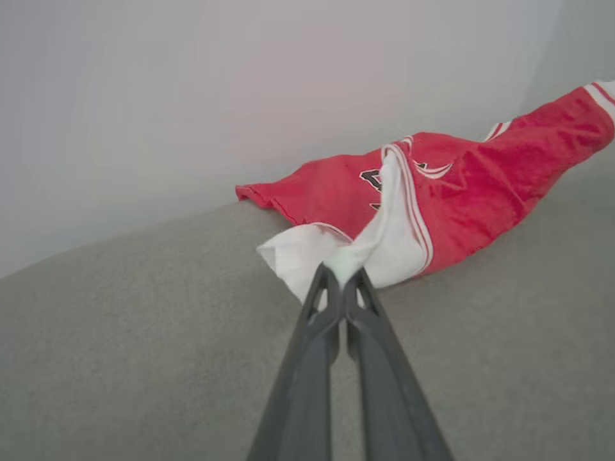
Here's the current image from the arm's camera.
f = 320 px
Measured from the camera, the point at column 184, row 164 is 17.7 inches away.
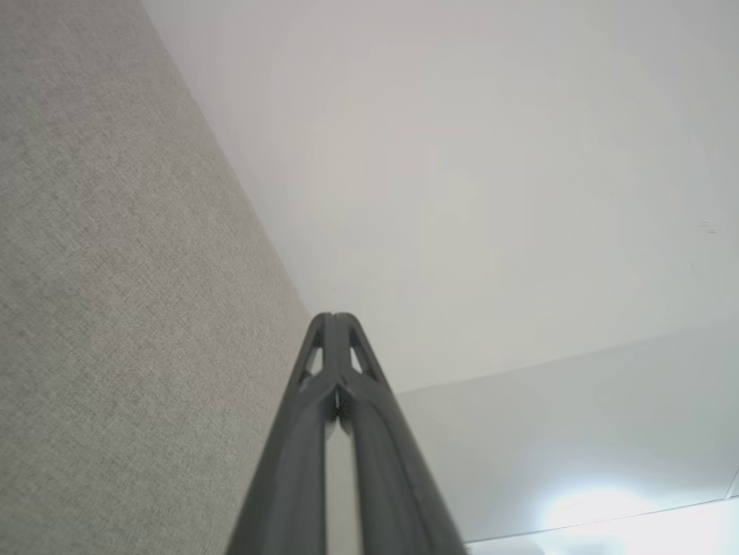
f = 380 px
Measured from the camera, the point at column 460, row 287 is 27.0 inches away.
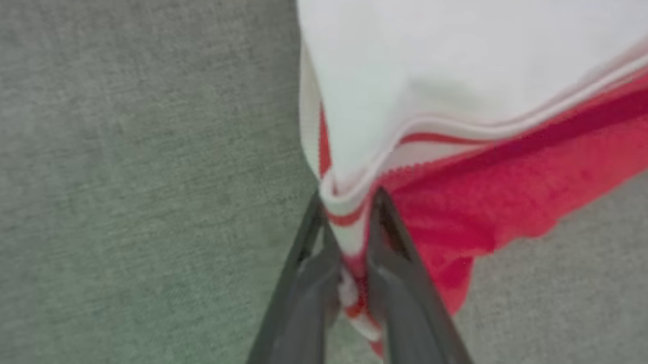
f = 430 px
Measured from the camera, the point at column 631, row 69 is 4.1 inches away.
